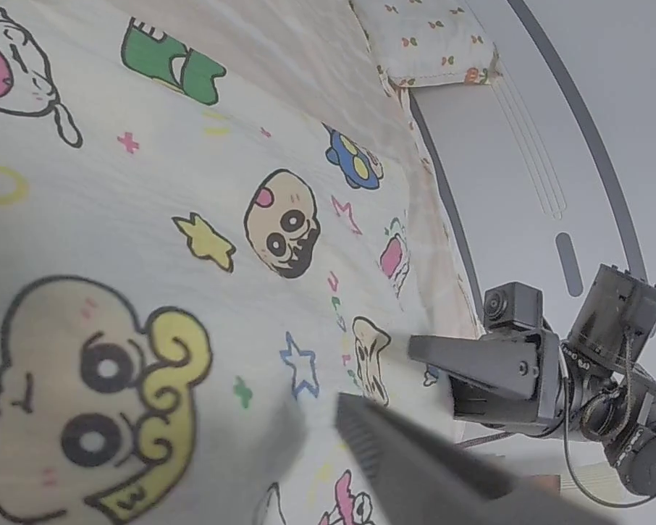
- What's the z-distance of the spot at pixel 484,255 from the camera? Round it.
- 103 cm
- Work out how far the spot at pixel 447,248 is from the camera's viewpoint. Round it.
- 90 cm
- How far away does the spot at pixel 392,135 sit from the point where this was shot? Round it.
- 64 cm
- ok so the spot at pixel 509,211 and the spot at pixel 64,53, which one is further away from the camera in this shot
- the spot at pixel 509,211
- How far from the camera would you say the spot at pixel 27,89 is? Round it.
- 7 cm
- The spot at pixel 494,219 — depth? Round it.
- 102 cm
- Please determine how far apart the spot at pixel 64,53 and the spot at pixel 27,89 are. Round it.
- 2 cm
